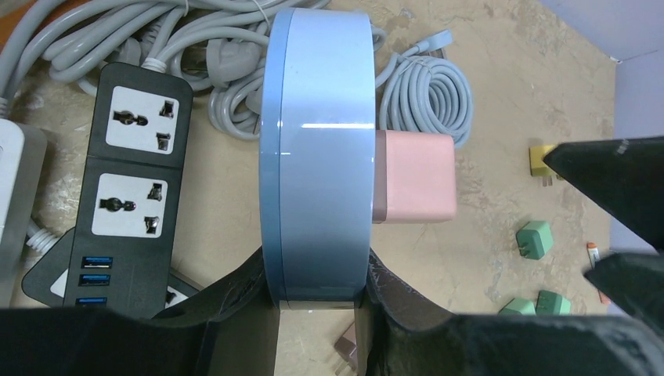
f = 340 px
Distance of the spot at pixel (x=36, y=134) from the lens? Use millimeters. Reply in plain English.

The spot at pixel (x=36, y=134) has a depth from the camera of 193 mm.

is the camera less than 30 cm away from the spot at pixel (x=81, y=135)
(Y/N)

Y

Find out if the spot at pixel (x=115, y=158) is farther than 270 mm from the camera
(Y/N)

N

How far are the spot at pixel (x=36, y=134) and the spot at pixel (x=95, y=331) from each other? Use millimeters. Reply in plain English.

The distance of the spot at pixel (x=36, y=134) from the spot at pixel (x=95, y=331) is about 221 mm.

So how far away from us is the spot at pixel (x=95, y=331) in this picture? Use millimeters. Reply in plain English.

Along the camera's viewing axis, the spot at pixel (x=95, y=331) is 36 mm out.

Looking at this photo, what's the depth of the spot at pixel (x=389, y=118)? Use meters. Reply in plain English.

The camera is separated from the spot at pixel (x=389, y=118) by 0.318 m.

